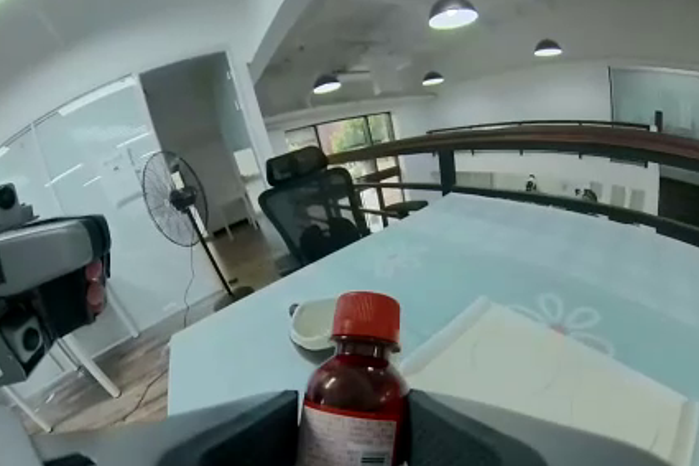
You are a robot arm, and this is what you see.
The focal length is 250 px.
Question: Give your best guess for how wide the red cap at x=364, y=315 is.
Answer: Approximately 1.8 centimeters.

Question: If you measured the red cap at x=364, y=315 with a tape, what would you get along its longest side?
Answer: Approximately 2.5 centimeters.

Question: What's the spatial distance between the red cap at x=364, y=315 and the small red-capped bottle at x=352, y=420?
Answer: Approximately 3.9 centimeters.

